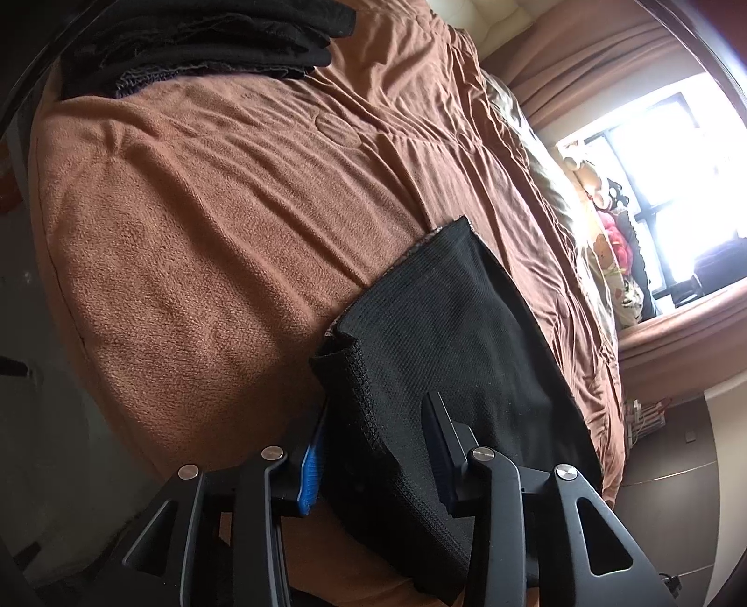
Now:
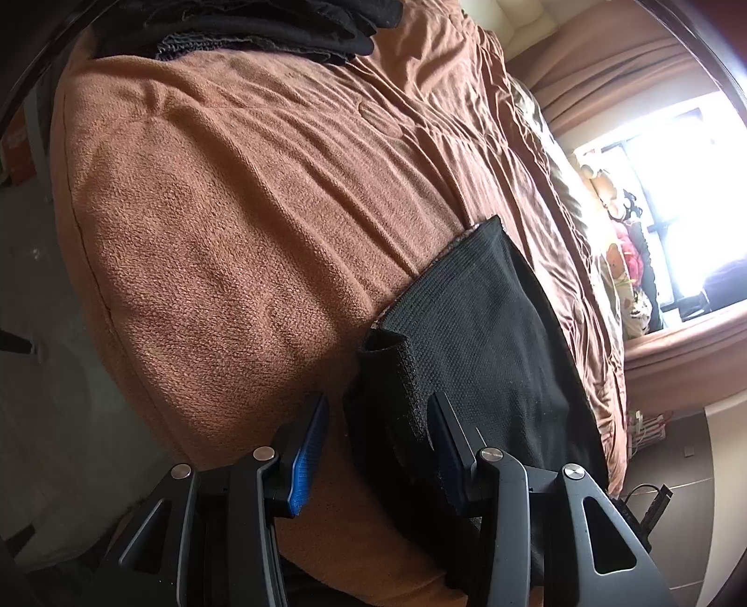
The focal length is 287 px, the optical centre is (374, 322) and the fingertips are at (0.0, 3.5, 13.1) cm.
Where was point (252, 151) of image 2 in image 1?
[201, 181]
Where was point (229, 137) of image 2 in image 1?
[178, 171]
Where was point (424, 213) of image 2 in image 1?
[380, 221]
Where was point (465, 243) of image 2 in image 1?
[424, 248]
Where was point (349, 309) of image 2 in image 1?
[290, 326]
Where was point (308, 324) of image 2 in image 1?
[250, 342]
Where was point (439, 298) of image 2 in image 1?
[391, 306]
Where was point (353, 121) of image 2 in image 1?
[307, 135]
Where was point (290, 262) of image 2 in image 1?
[233, 286]
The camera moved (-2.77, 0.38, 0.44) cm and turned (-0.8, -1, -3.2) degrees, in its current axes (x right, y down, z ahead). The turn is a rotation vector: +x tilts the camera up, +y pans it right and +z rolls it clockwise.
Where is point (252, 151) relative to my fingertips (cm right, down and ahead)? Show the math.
In image 1: (201, 181)
Lens distortion: too large to triangulate
Depth by eye ≈ 12.6 cm
Right of the camera ≈ -6.7 cm
Down from the camera ≈ -9.4 cm
From the fingertips = (right, down, depth) − fingertips = (-6.7, -9.4, 12.6) − (0.0, 3.5, 13.1) = (-6.7, -12.9, -0.5) cm
Would the fingertips close on that exact spot? no
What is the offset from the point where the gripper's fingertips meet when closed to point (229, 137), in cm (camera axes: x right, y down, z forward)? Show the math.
In image 1: (178, 171)
Lens distortion: too large to triangulate
Depth by eye ≈ 11.1 cm
Right of the camera ≈ -7.4 cm
Down from the camera ≈ -9.5 cm
From the fingertips = (right, down, depth) − fingertips = (-7.4, -9.5, 11.1) − (0.0, 3.5, 13.1) = (-7.4, -13.0, -2.0) cm
Would the fingertips close on that exact spot? no
